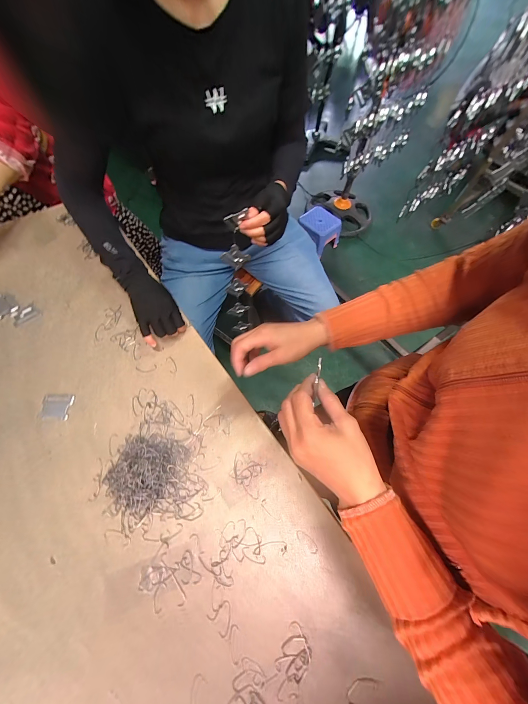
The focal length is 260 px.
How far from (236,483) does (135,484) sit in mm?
152

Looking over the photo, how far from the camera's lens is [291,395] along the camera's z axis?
0.270 m

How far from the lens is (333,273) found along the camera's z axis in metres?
1.775

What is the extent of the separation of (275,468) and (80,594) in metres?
0.314

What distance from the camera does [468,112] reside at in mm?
498

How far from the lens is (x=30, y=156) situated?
0.564 m

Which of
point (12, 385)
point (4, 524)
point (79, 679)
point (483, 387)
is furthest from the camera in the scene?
point (12, 385)

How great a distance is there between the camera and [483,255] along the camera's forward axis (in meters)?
0.287

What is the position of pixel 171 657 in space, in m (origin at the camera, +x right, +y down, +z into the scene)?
(-0.120, 0.394, 0.334)

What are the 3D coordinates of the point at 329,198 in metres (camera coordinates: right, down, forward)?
(0.519, -1.220, 2.051)

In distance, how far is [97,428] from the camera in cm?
44.5

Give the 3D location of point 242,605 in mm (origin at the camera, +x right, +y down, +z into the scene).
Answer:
(-30, 347, 354)

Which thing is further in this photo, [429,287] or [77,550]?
[77,550]

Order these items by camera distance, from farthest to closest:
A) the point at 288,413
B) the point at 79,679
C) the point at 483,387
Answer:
the point at 79,679, the point at 288,413, the point at 483,387

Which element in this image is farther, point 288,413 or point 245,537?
point 245,537

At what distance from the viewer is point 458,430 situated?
0.191 meters

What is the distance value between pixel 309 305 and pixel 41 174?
803 millimetres

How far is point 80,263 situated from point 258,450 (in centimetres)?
56.3

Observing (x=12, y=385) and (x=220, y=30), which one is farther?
(x=12, y=385)

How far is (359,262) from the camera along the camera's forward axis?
1.844m

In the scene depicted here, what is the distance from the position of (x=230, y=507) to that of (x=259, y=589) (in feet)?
0.361

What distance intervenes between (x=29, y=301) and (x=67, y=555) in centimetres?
47.7

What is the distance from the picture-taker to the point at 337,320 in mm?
339
